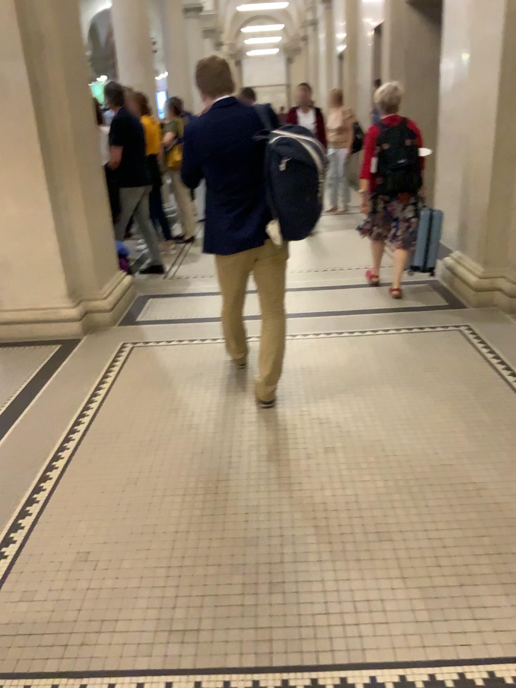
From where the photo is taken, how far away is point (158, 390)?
3.30 metres

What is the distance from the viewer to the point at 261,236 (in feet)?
9.28

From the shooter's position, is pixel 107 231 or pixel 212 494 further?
pixel 107 231

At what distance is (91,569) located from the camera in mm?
2002

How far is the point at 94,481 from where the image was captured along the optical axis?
8.18 feet

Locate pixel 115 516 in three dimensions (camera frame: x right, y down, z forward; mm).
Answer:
(-568, 689, 2266)

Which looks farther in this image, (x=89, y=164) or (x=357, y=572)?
(x=89, y=164)

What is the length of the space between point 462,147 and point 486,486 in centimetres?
302

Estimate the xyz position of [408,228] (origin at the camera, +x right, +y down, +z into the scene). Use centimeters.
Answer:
(117, -89, 450)

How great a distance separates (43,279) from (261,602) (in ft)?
10.2

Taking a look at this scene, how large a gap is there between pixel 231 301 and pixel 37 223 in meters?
1.82

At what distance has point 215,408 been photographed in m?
3.05

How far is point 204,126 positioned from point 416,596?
86.0 inches

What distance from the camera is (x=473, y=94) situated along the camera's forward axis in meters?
4.13

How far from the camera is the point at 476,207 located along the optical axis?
14.2 ft

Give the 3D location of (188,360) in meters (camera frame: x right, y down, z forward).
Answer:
(-0.46, 0.12, 3.70)

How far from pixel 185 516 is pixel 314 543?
522 mm

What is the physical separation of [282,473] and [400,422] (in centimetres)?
70

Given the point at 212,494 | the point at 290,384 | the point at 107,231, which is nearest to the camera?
the point at 212,494

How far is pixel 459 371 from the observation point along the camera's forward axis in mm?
3307

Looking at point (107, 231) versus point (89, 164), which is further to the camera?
point (107, 231)

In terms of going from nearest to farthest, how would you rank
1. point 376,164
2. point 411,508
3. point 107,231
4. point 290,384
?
point 411,508 → point 290,384 → point 376,164 → point 107,231

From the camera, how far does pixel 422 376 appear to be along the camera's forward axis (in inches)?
129
